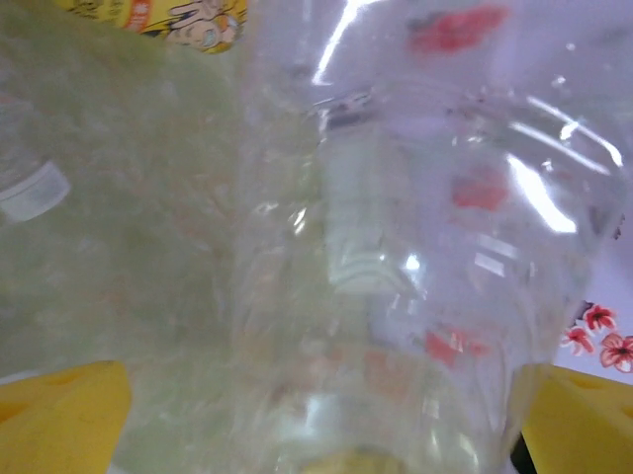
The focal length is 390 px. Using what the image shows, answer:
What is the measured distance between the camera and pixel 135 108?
28.0cm

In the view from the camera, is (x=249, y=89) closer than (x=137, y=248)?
No

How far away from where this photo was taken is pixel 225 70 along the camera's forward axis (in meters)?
0.394

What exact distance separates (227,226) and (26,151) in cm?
17.3

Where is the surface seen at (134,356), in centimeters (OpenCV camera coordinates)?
(-11.7, 7.7, 24.8)

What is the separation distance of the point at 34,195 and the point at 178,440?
0.624 ft

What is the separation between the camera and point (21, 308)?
0.635 ft

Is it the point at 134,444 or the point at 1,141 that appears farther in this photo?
the point at 134,444

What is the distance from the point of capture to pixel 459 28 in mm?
470

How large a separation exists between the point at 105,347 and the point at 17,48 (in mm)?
175

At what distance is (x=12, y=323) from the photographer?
0.189 meters

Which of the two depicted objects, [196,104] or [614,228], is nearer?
[196,104]

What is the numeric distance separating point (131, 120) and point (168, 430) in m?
0.218

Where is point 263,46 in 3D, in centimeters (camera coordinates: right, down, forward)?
(-6.2, -22.1, 45.0)

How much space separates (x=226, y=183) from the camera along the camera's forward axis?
36.8 cm

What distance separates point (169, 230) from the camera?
0.292m

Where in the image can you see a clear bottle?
(415, 247)

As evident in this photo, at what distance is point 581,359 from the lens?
0.601 metres
